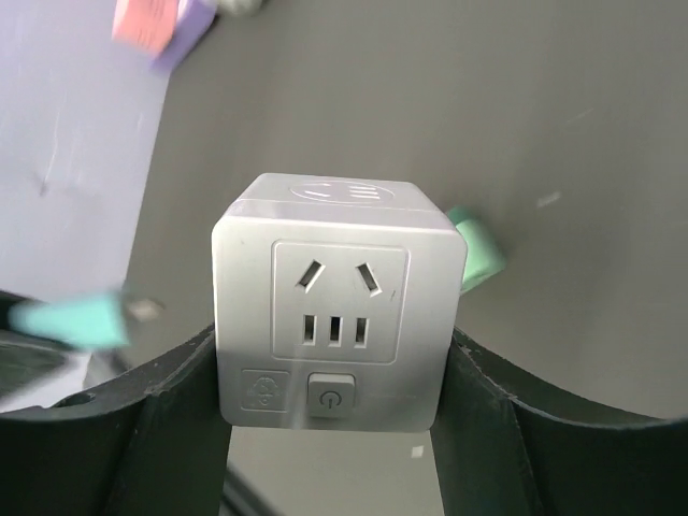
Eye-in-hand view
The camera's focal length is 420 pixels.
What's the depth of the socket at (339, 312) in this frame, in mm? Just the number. 98
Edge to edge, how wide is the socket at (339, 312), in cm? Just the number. 6
